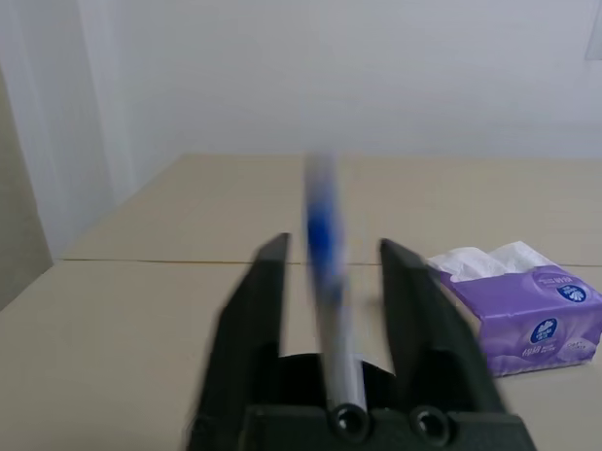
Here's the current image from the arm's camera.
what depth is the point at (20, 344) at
Approximately 31.7 cm.
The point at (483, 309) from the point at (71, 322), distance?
Approximately 34.7 cm.
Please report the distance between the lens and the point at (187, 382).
Approximately 28.2 cm.
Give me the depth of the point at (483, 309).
Approximately 26.6 cm.
